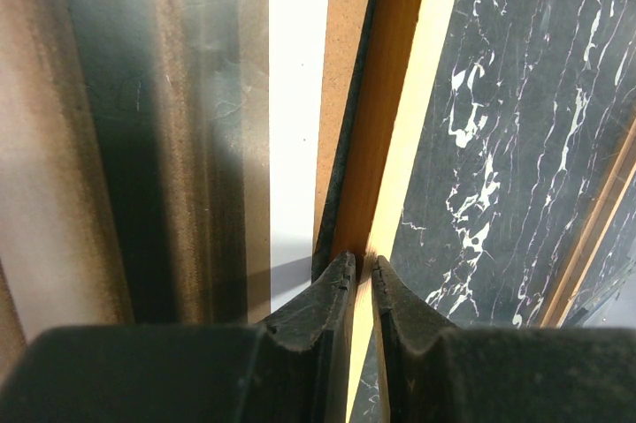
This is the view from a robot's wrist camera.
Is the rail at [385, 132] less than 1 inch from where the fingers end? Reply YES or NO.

NO.

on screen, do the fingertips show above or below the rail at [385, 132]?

Below.

